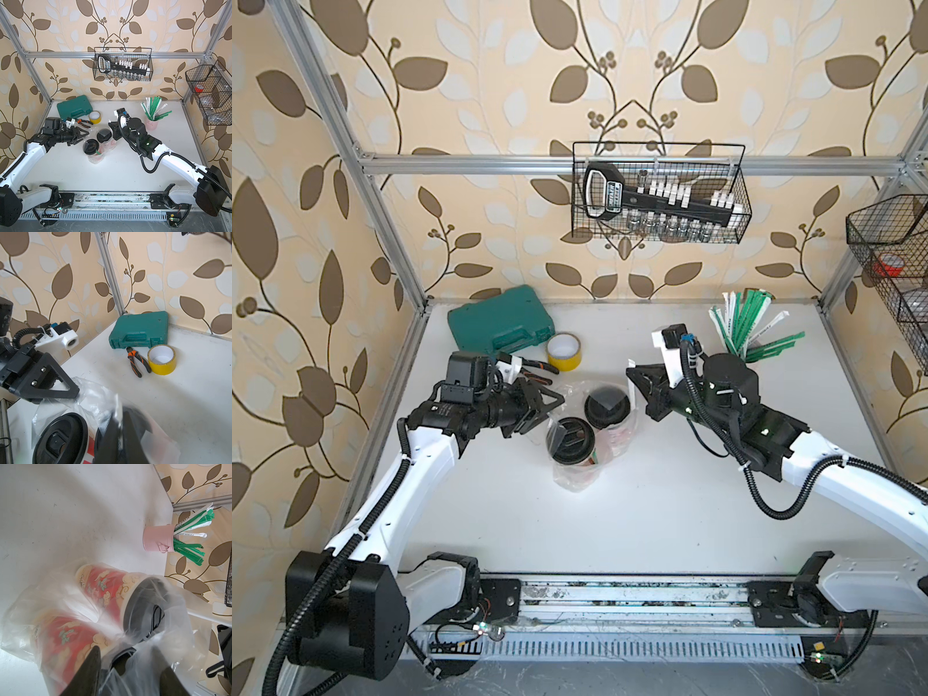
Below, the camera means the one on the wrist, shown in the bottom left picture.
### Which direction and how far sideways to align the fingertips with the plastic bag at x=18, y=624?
left 165 mm

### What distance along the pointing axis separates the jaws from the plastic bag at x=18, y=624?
83 mm

